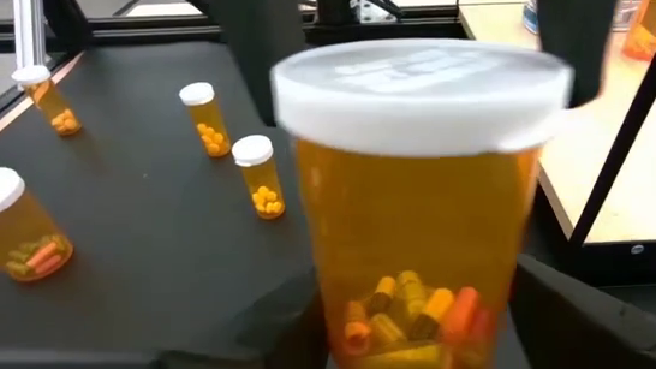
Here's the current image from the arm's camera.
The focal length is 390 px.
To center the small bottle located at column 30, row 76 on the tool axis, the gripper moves 334mm to the left and 39mm up.
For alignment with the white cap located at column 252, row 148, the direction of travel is left.
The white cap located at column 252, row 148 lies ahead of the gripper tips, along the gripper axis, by 166mm.
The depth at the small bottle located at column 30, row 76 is 352mm.
